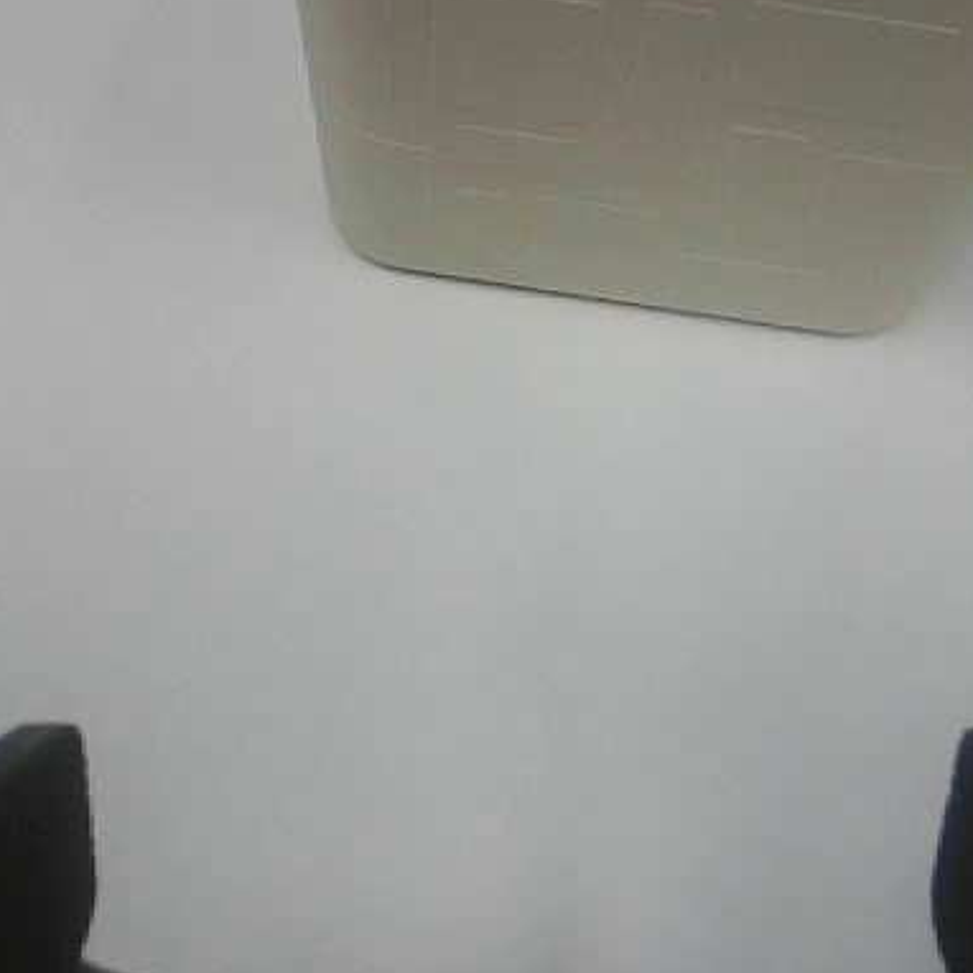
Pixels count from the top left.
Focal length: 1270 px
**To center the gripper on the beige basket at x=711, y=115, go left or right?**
right

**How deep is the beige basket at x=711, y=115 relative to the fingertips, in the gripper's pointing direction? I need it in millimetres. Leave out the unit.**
284

